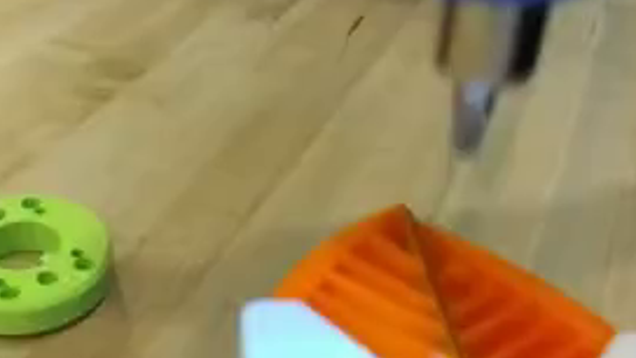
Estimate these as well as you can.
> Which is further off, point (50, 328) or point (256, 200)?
Point (256, 200).
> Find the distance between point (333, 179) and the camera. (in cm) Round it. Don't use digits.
Fifty-one centimetres.
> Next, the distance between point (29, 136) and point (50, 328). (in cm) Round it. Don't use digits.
Eighteen centimetres.
